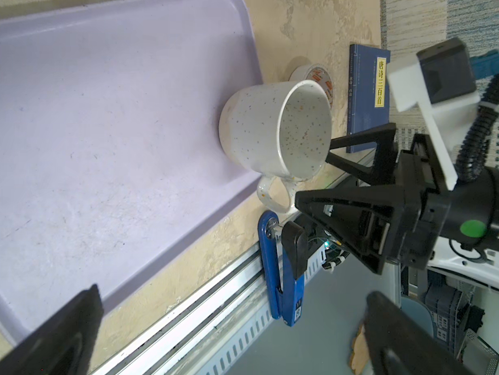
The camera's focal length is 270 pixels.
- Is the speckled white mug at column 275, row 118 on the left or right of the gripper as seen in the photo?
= right
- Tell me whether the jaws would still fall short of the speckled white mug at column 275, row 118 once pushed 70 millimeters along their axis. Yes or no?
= yes
